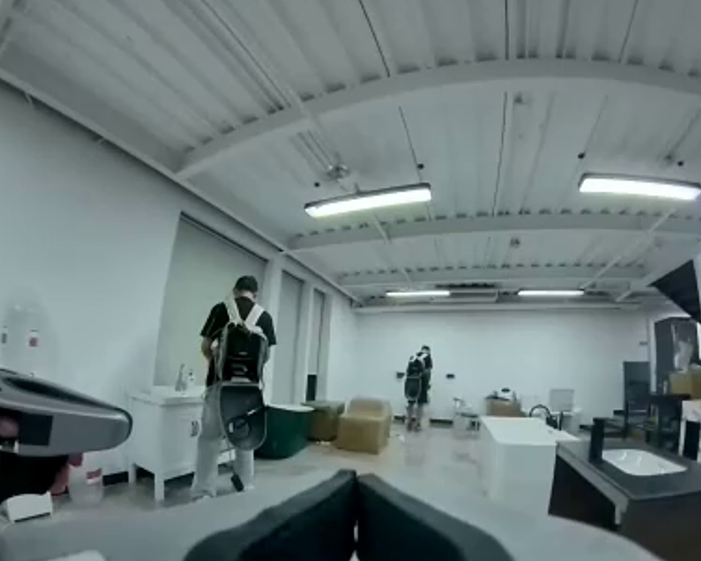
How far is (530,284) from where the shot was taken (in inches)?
183.34

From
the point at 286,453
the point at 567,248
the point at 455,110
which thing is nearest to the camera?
the point at 455,110

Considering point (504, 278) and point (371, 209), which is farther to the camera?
point (504, 278)

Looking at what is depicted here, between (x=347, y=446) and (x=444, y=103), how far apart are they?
4002 mm

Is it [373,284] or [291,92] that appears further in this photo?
[373,284]

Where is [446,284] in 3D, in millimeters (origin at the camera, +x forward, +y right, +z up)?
(5053, 1776, -41)

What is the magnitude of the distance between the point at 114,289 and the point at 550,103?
3.626 meters

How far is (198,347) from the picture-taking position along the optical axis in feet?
9.194

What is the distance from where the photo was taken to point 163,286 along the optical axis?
2382 millimetres

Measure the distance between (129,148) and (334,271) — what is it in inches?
155.20

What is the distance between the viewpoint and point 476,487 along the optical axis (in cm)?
216.9

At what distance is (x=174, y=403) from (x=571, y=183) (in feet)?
13.572

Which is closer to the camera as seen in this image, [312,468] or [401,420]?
[312,468]

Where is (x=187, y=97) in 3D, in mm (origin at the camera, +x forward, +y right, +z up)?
(1826, -1214, 1425)

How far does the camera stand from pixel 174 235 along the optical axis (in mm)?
2556

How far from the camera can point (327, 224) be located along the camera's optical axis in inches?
149.19

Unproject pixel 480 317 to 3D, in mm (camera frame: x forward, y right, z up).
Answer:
(5073, 2503, -668)

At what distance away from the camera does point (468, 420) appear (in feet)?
14.828

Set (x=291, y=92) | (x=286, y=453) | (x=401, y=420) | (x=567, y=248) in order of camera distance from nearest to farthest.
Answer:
(x=291, y=92) → (x=286, y=453) → (x=567, y=248) → (x=401, y=420)

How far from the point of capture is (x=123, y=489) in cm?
149.2

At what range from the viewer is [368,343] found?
574.4 centimetres

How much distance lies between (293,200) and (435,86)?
207.4cm

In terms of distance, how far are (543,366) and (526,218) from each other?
3.112 metres
